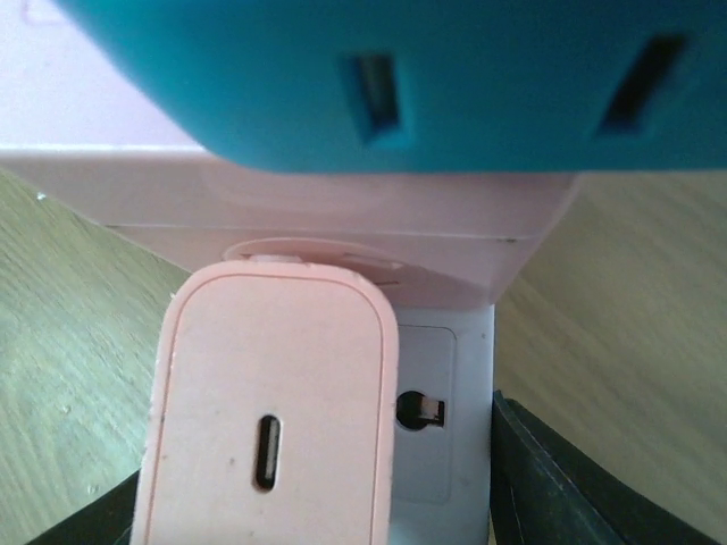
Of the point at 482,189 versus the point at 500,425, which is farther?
the point at 500,425

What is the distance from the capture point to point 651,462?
108 mm

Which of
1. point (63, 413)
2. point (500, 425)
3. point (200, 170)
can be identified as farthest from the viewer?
point (63, 413)

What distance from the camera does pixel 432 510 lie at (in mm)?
84

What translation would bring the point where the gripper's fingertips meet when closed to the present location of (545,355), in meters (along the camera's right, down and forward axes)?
(0.047, -0.011, 0.021)

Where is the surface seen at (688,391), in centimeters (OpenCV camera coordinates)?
(8.1, 2.9, 11.0)

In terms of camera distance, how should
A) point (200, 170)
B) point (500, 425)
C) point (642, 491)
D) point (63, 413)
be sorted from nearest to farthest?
point (200, 170)
point (500, 425)
point (642, 491)
point (63, 413)

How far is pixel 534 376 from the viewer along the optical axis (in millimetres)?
116

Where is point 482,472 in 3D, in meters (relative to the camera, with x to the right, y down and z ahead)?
(0.023, 0.039, 0.086)

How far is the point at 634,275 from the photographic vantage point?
0.118 meters

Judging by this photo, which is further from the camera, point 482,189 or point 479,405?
point 479,405

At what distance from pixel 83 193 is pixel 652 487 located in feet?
0.434

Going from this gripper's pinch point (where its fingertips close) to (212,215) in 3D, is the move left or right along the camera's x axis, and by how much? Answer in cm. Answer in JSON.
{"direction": "left", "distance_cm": 2.0}

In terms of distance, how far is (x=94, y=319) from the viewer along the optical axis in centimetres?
13.7

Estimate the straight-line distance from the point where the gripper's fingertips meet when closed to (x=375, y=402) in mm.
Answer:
49

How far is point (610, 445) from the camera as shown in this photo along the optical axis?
11.0cm

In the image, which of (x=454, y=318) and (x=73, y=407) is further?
(x=73, y=407)

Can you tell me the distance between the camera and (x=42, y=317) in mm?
139

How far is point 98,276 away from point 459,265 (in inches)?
4.82

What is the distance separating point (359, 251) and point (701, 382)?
102 millimetres

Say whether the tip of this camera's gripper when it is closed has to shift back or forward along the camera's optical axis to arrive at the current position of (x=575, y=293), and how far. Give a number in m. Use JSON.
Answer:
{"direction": "forward", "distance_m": 0.023}

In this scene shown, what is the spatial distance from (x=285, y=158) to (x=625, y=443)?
113mm

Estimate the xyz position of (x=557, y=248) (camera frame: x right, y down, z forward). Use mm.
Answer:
(53, -7, 123)

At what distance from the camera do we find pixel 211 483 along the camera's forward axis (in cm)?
5.1

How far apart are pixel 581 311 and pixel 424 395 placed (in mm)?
56

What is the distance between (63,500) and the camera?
12.5cm

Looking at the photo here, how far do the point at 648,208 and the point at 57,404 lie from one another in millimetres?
180
